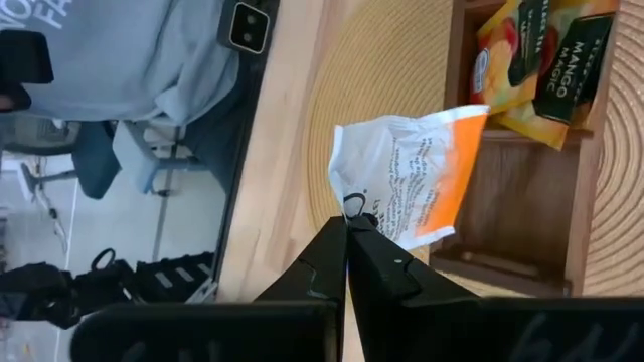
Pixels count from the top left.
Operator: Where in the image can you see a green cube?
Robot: not in frame
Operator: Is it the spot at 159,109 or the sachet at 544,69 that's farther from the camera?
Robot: the spot at 159,109
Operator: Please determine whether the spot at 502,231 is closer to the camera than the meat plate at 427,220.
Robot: not in this picture
